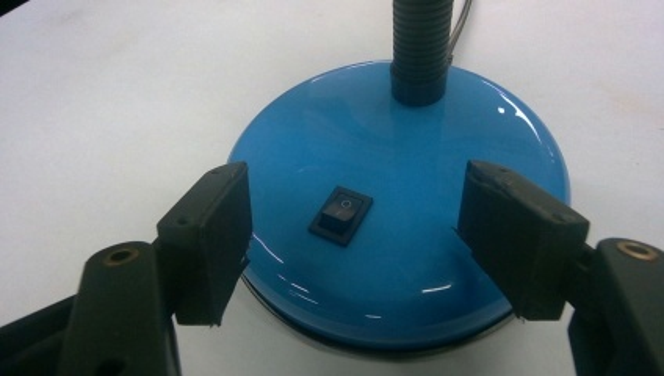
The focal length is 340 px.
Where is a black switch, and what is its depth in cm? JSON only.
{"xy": [340, 215], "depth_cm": 11.8}
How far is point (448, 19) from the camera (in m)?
0.13
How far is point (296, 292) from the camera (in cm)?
11.0
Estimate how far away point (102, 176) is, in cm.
18.6
